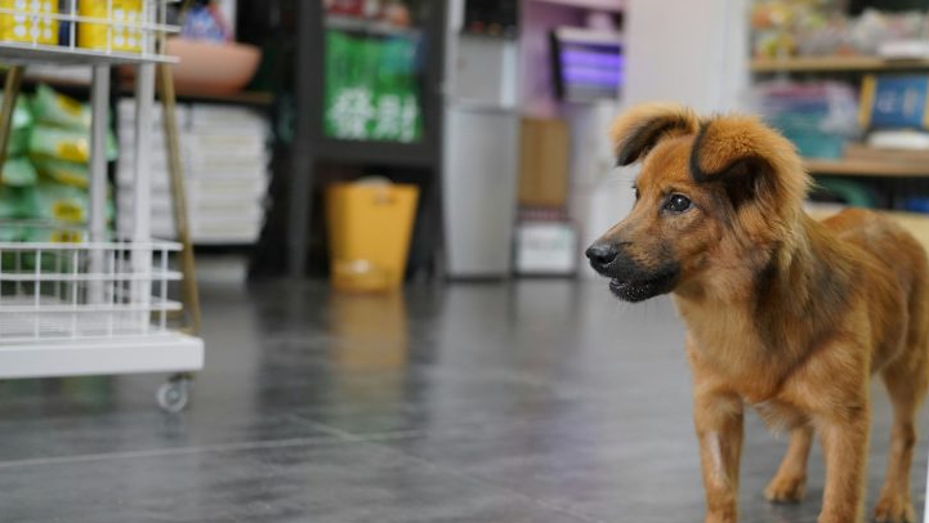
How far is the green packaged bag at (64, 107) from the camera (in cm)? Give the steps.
Opposite edges: (30, 101), (91, 116)
Physical size ~ 22.0 cm
Size in the image = sqrt((91 - 30)**2 + (116 - 101)**2) = 63 px
Focal length ~ 1350 px
Depth = focal length * physical size / size in the image = 1350 * 22.0 / 63 = 471.4 cm
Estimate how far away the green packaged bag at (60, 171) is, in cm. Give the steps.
Opposite edges: (34, 165), (89, 172)
Physical size ~ 19.4 cm
Size in the image = sqrt((89 - 34)**2 + (172 - 165)**2) = 55 px
Depth = focal length * physical size / size in the image = 1350 * 19.4 / 55 = 476.2 cm
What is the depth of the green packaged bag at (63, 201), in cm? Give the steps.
Opposite edges: (31, 197), (88, 206)
Physical size ~ 19.8 cm
Size in the image = sqrt((88 - 31)**2 + (206 - 197)**2) = 58 px
Depth = focal length * physical size / size in the image = 1350 * 19.8 / 58 = 460.9 cm
